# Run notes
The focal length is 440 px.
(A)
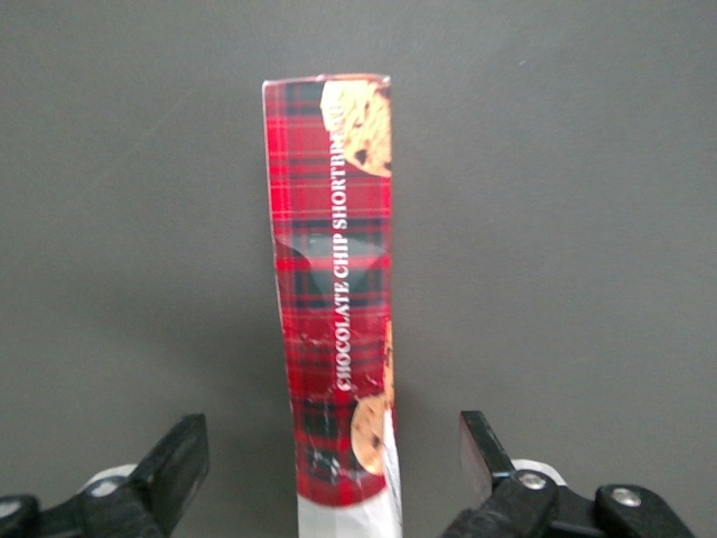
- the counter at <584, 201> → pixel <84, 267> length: 27.3 cm.
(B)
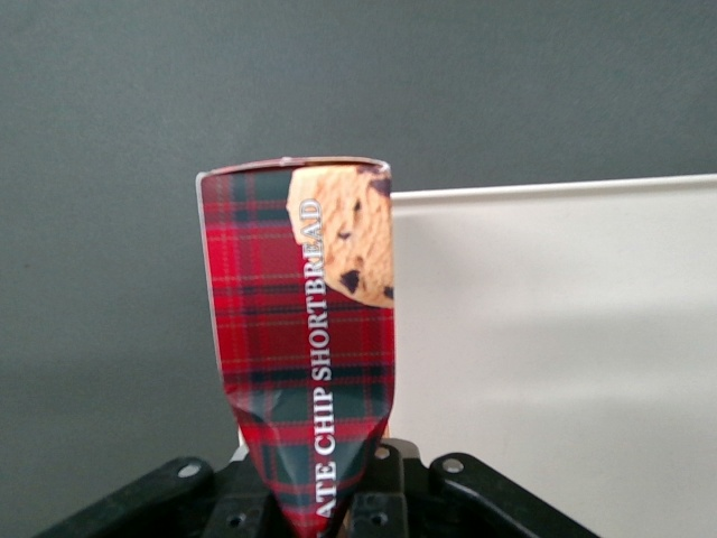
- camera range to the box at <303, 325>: 8.9 cm.
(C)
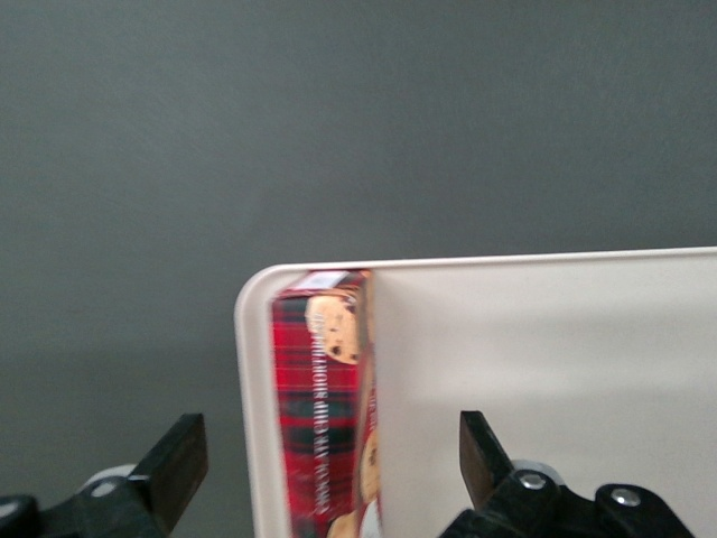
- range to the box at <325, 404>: 18.3 cm.
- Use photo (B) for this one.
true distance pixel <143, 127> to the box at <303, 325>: 19.8 cm.
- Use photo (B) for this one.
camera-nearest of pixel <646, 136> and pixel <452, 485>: Pixel <452, 485>.
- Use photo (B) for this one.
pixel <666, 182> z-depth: 22.4 cm.
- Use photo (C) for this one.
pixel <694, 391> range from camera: 25.5 cm.
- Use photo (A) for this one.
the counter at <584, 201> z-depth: 23.4 cm.
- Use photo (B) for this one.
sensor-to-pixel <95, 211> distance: 23.9 cm.
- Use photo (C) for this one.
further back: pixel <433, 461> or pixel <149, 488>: Pixel <433, 461>.
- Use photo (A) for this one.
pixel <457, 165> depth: 23.0 cm.
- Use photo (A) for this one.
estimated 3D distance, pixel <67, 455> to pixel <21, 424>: 3.0 cm.
